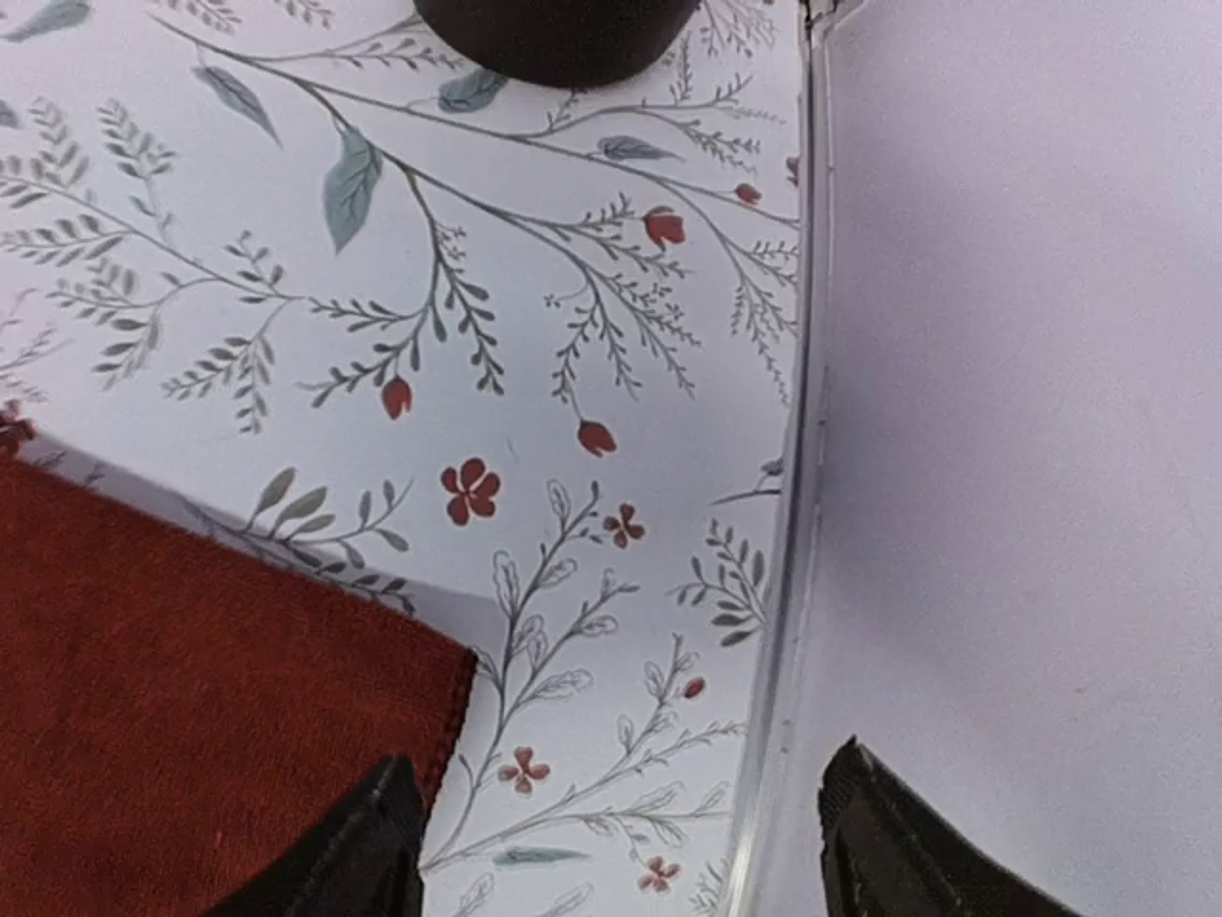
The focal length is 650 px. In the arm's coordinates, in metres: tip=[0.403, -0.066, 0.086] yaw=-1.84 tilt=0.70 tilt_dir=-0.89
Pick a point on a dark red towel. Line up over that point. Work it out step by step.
Dark red towel: pixel (197, 696)
Where the gripper would land: (490, 684)
Error right in the image: about -0.076 m
Error up in the image: about 0.000 m
Image right, in the arm's axes = (cos(yaw), sin(yaw)) = (cos(-1.84), sin(-1.84)) = (-0.266, -0.964)
Image up, in the arm's axes = (-sin(yaw), cos(yaw)) = (0.964, -0.266)
Move = error right * image right + error up * image up = -0.076 * (-0.266, -0.964) + 0.000 * (0.964, -0.266) = (0.020, 0.073) m
Target = tip + move = (0.403, -0.066) + (0.020, 0.073) = (0.423, 0.007) m
Distance to move = sqrt(0.020^2 + 0.073^2) = 0.076 m
Lined up before moving (within 0.02 m)? 0.076 >= 0.02, so no
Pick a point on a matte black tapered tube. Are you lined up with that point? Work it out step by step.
Matte black tapered tube: pixel (554, 42)
Where the gripper would land: (490, 684)
Error right in the image: about 0.009 m
Error up in the image: about 0.181 m
Image right, in the arm's axes = (cos(yaw), sin(yaw)) = (cos(-1.84), sin(-1.84)) = (-0.266, -0.964)
Image up, in the arm's axes = (-sin(yaw), cos(yaw)) = (0.964, -0.266)
Move = error right * image right + error up * image up = 0.009 * (-0.266, -0.964) + 0.181 * (0.964, -0.266) = (0.172, -0.057) m
Target = tip + move = (0.403, -0.066) + (0.172, -0.057) = (0.575, -0.123) m
Distance to move = sqrt(0.172^2 + (-0.057)^2) = 0.181 m
Lined up (within 0.02 m)? 0.181 >= 0.02, so no
